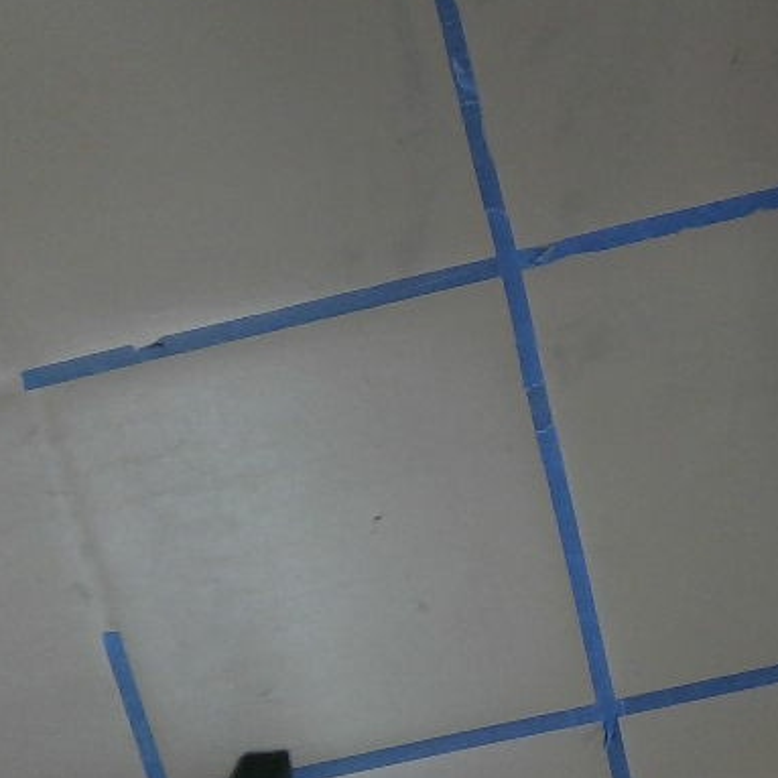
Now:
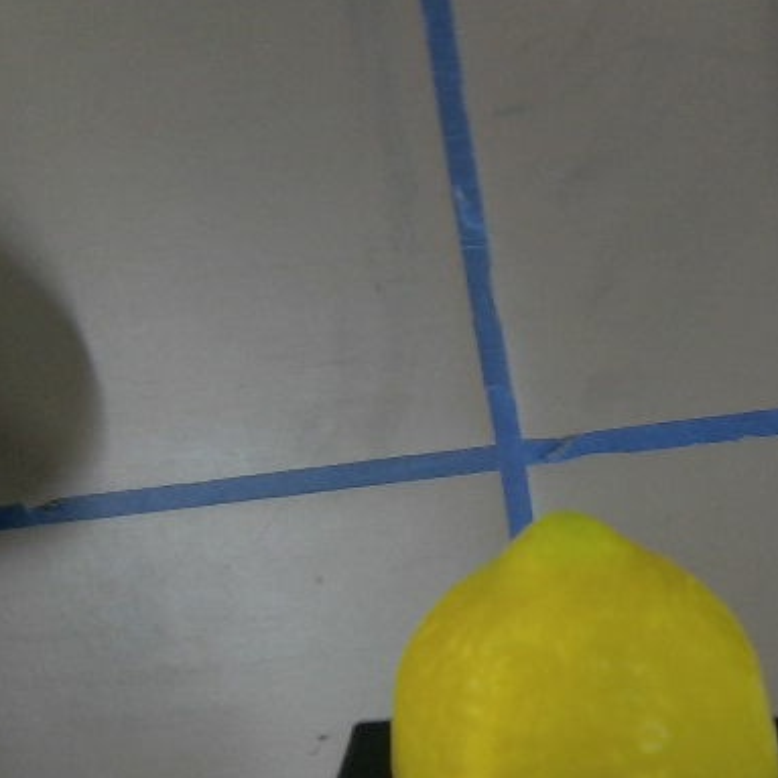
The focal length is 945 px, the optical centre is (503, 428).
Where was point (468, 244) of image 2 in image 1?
[463, 101]
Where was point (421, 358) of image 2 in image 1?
[435, 193]
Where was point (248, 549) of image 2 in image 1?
[312, 362]
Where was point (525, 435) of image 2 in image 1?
[518, 246]
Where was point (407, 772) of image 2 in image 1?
moved
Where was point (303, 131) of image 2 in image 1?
[336, 28]
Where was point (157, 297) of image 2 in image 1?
[232, 165]
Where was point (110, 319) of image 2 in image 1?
[197, 186]
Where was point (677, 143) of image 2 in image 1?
[608, 11]
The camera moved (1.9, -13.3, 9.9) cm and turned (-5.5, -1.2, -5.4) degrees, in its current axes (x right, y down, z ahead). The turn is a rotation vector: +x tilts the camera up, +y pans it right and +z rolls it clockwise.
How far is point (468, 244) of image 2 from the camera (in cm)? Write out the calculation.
In image 1: (463, 101)
Lens distortion: small
Corrected for the turn = (463, 101) rotated by (5.5, 1.2, 5.4) degrees = (518, -6)
Shift in y = -6 - 244 = -250 px
Pixels from centre = -6 - 428 = -434 px
Depth = (focal length × move down - pixels from centre × move ahead) / shift = (945 × (-13.3) - (-434) × 9.9) / (-250) = (-12568.5 - (-4296.6)) / (-250) = -8271.9 / (-250) = 33.1 cm
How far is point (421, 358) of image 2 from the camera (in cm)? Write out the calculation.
In image 1: (435, 193)
Lens distortion: small
Corrected for the turn = (435, 193) rotated by (5.5, 1.2, 5.4) degrees = (481, 90)
Shift in y = 90 - 358 = -268 px
Pixels from centre = 90 - 428 = -338 px
Depth = (focal length × move down - pixels from centre × move ahead) / shift = (945 × (-13.3) - (-338) × 9.9) / (-268) = (-12568.5 - (-3346.2)) / (-268) = -9222.3 / (-268) = 34.4 cm
